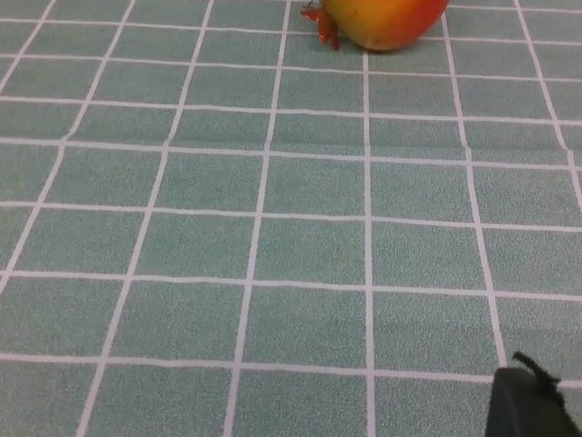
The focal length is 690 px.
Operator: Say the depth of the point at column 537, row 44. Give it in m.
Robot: Around 0.425 metres.
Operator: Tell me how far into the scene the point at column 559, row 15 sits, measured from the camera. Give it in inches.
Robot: About 17.7 inches from the camera.
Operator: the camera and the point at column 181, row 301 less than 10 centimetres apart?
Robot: no
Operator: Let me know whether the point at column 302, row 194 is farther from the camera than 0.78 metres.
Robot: no
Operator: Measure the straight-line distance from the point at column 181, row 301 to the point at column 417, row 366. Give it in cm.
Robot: ~9.5 centimetres
